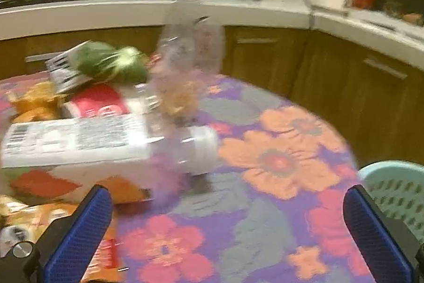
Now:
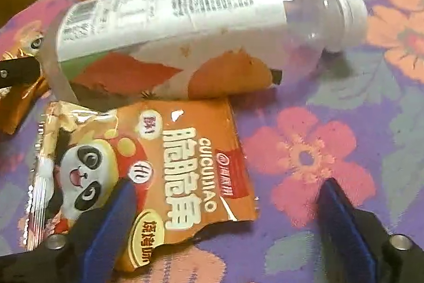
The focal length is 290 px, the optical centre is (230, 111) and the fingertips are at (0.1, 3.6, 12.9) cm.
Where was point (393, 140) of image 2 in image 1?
[234, 238]
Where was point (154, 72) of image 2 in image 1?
[63, 185]
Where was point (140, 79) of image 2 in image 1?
[54, 188]
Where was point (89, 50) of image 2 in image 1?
[22, 164]
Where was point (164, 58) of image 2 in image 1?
[69, 177]
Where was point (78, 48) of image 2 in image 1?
[15, 161]
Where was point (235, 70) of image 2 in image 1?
[116, 188]
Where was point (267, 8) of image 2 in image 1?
[136, 148]
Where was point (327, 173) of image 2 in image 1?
[179, 260]
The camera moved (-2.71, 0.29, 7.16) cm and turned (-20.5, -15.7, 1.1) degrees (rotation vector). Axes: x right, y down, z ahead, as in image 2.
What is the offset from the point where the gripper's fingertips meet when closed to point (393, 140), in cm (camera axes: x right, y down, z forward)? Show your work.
In image 1: (234, 238)
Lens distortion: too large to triangulate
Depth by eye ≈ 13.8 cm
Right of the camera ≈ 8.8 cm
Down from the camera ≈ 1.6 cm
From the fingertips = (right, down, depth) − fingertips = (8.8, 1.6, 13.8) − (0.1, 3.6, 12.9) = (8.7, -2.0, 0.9) cm
Between the fingers? no
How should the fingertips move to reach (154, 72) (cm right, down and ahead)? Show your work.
In image 1: (63, 185)
Lens distortion: too large to triangulate
Depth by eye ≈ 13.3 cm
Right of the camera = (x − centre x) × depth / focal length = (154 − 230) × 13.3 / 290 = -3.5 cm
Down from the camera = (y − centre y) × depth / focal length = (72 − 111) × 13.3 / 290 = -1.8 cm
From the fingertips = (right, down, depth) − fingertips = (-3.5, -1.8, 13.3) − (0.1, 3.6, 12.9) = (-3.6, -5.4, 0.4) cm
Between the fingers? no
